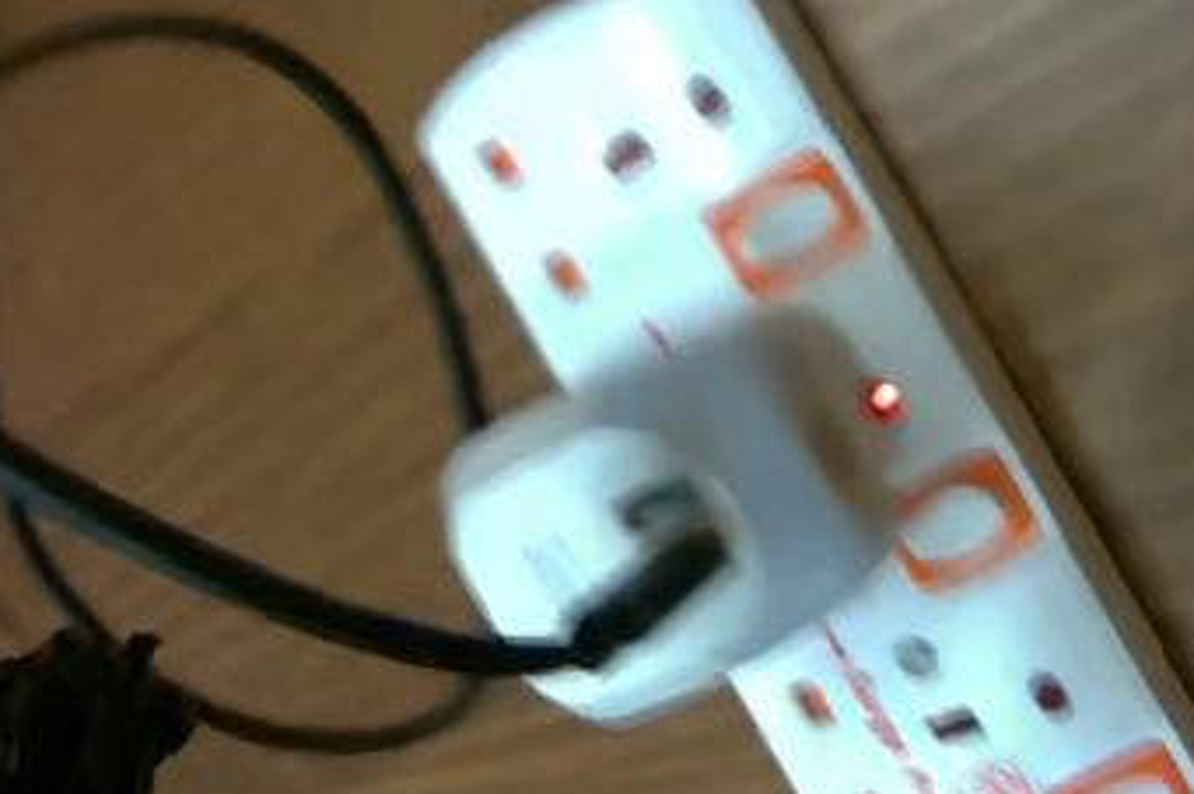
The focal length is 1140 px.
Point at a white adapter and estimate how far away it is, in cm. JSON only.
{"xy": [719, 438], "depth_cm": 15.5}
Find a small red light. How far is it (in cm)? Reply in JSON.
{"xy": [880, 397], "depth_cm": 17.9}
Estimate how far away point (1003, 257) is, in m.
0.19
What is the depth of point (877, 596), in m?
0.19
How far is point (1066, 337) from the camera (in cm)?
19.0
